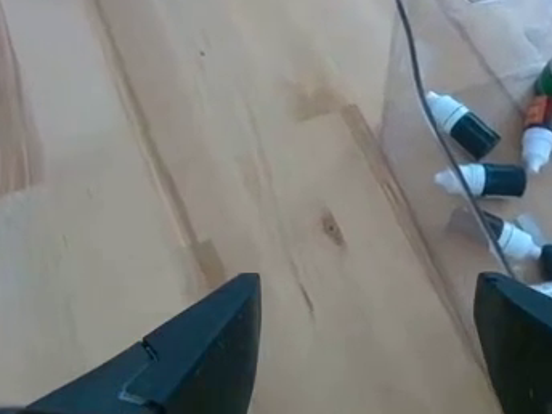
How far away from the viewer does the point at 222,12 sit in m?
0.342

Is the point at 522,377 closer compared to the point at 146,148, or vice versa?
the point at 522,377

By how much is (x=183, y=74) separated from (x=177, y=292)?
0.134 meters

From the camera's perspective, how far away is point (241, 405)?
88 mm

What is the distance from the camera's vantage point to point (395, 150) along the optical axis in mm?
302

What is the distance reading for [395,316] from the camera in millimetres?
264

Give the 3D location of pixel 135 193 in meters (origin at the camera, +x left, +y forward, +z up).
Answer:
(0.075, 0.292, 0.007)

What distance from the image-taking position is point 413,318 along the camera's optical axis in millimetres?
264

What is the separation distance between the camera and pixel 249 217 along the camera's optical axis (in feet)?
0.938

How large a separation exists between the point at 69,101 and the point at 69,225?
3.02 inches

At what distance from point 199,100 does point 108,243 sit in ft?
0.322

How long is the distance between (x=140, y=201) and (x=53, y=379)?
9.6cm

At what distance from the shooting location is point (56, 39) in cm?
33.2

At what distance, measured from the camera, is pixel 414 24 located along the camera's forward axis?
33.9 cm

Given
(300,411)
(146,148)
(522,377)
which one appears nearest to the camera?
(522,377)

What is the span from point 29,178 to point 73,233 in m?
0.041

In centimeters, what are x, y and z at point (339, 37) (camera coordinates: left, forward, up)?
(-4.1, 33.4, 10.9)

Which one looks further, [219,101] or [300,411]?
[219,101]

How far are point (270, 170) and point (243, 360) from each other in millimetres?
216

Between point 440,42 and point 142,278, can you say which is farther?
point 440,42

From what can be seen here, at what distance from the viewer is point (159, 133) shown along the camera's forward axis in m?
0.306

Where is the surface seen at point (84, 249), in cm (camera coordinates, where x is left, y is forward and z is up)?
(9.7, 27.9, -2.2)

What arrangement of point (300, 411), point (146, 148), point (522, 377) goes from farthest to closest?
point (146, 148), point (300, 411), point (522, 377)
